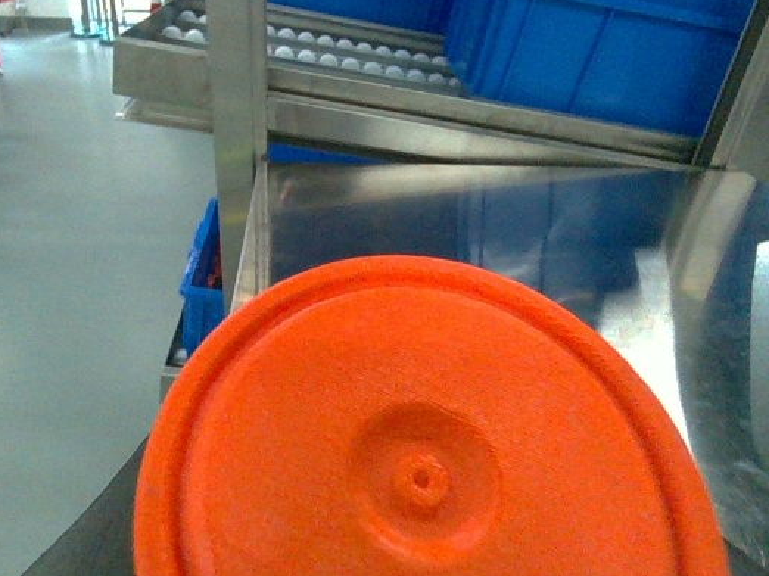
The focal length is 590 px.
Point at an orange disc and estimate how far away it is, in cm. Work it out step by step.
Position in the image: (416, 445)
Edge pixels: (156, 424), (672, 424)
Size in pixels = 672 − 156 = 516 px
True size ≈ 5.9 cm
Distance from the camera = focal length × true size / size in pixels = 590 × 5.9 / 516 = 6.7 cm
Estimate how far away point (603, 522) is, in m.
0.06
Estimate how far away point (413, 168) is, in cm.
72.2
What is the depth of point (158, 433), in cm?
6.9
